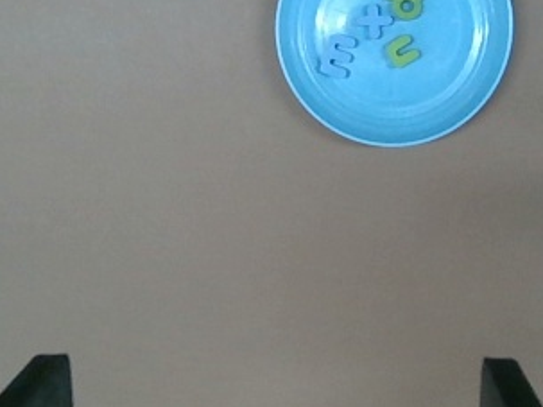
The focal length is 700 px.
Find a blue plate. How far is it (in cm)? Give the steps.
Location: (395, 119)
Opposite edges: (276, 27), (513, 27)
Apparent span = 513 − 276 = 237 px
Real span ≈ 20.0 cm
Distance = focal length × real span / apparent span = 700 × 20.0 / 237 = 59.1 cm
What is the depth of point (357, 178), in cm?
63.2
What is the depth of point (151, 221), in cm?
65.2
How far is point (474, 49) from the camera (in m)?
0.598
